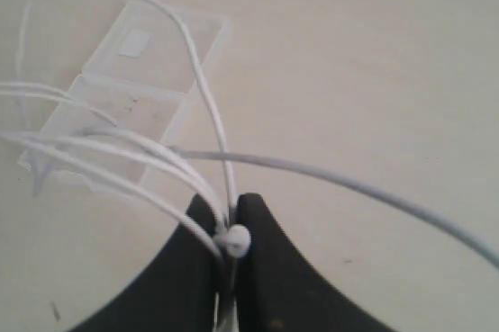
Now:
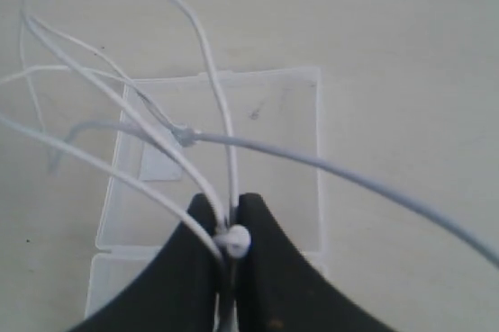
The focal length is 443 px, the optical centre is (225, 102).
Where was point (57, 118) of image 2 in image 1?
[89, 14]
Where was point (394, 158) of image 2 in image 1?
[253, 70]
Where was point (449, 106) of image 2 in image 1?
[291, 53]
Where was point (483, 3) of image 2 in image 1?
[334, 10]
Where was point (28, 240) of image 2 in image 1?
[52, 68]
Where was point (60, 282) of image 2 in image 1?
[62, 89]
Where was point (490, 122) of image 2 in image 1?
[306, 64]
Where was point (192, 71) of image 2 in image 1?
[172, 8]
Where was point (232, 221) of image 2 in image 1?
on the gripper
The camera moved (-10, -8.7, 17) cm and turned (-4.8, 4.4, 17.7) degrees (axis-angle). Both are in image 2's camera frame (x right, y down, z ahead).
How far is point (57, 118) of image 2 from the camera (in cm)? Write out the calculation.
Same point in image 1: (89, 14)
Lens distortion: small
Without the rotation = (89, 14) rotated by (4.8, -4.4, -17.7) degrees = (21, 26)
Parallax in y = 26 - 118 = -92 px
Pixels from centre = 26 - 102 = -76 px
Depth = (focal length * move down - pixels from centre * move ahead) / parallax = (443 * (-8.7) - (-76) * 17) / (-92) = (-3854.1 - (-1292)) / (-92) = -2562.1 / (-92) = 27.8 cm
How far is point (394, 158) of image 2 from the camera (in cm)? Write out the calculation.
Same point in image 1: (253, 70)
Lens distortion: small
Without the rotation = (253, 70) rotated by (4.8, -4.4, -17.7) degrees = (203, 31)
Parallax in x = 203 - 394 = -191 px
Pixels from centre = 203 - 225 = -22 px
Depth = (focal length * move right - pixels from centre * move ahead) / parallax = (443 * (-10) - (-22) * 17) / (-191) = (-4430 - (-374)) / (-191) = -4056 / (-191) = 21.2 cm
